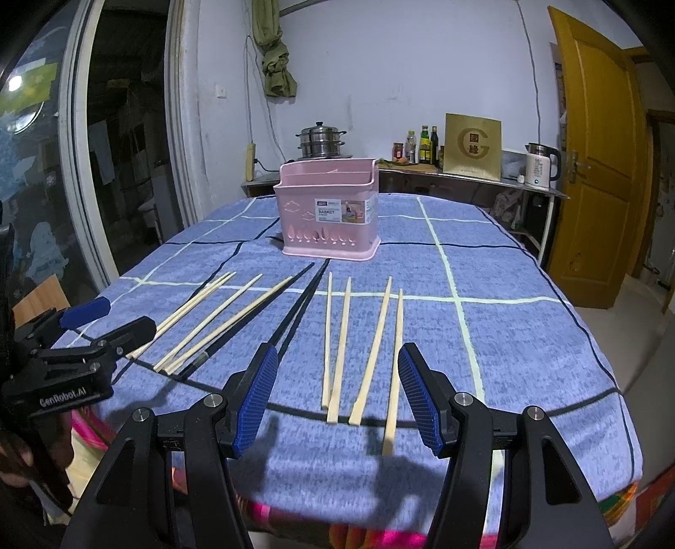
Depth estimate for point (527,203), please. -> 1244 mm
From the camera, how far is point (410,412)? -> 163 mm
Does point (358,414) or point (173,121) sit farther from the camera? -> Point (173,121)
Say which is nearer to the lens: point (133,335) or point (365,290). -> Point (133,335)
Could you estimate how far point (409,270) is from the camera? -> 334 mm
